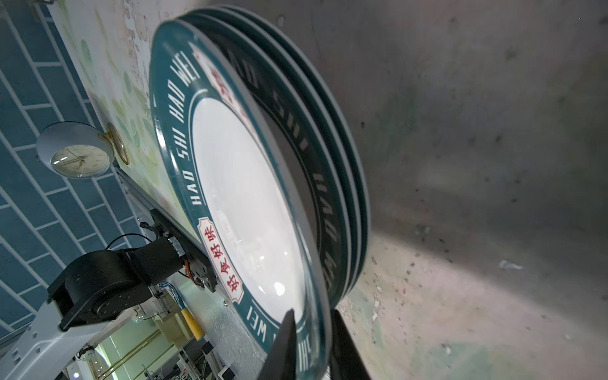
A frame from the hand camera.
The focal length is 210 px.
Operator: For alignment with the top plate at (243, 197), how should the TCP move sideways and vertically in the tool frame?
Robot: Left 0.046 metres, then up 0.020 metres.
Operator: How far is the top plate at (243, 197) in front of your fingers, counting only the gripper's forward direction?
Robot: 0.072 metres.
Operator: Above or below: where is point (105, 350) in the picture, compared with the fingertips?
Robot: Below.
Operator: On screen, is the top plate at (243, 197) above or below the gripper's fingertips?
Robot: Above.
